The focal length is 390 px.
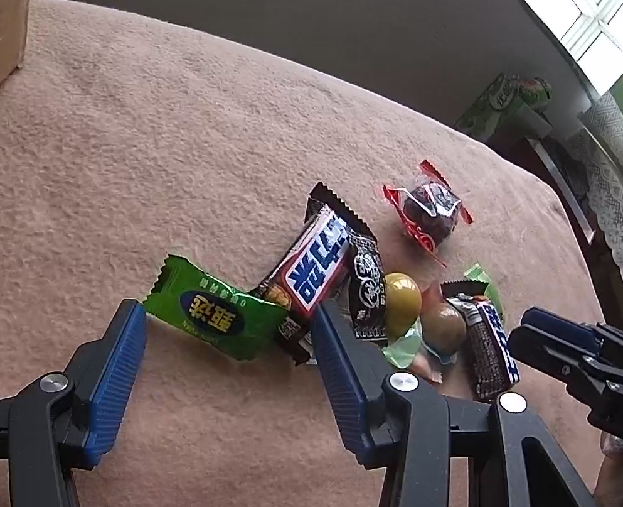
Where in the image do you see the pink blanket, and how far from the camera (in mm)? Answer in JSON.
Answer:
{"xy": [112, 142], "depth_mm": 148}

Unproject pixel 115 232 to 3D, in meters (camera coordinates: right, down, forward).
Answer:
(-0.073, -0.007, 0.131)

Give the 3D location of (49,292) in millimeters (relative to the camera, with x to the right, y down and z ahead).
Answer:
(-86, 15, 107)

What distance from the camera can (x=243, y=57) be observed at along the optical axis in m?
0.232

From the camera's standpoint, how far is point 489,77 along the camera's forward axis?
84.0 cm

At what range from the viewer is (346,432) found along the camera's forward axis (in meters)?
0.086

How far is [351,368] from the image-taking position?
0.299 feet

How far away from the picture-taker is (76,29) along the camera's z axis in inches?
6.55

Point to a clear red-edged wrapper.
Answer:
[428,208]

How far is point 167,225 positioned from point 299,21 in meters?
0.643

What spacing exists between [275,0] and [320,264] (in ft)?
2.052

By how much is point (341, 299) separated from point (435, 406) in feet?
0.260

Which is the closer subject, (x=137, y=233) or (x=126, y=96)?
(x=137, y=233)

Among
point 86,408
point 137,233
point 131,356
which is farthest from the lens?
point 137,233

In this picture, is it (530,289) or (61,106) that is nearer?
(61,106)

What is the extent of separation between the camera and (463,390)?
0.635 ft

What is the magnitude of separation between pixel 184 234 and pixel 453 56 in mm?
852

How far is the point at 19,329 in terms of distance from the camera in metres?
0.096

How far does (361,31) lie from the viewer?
676 millimetres
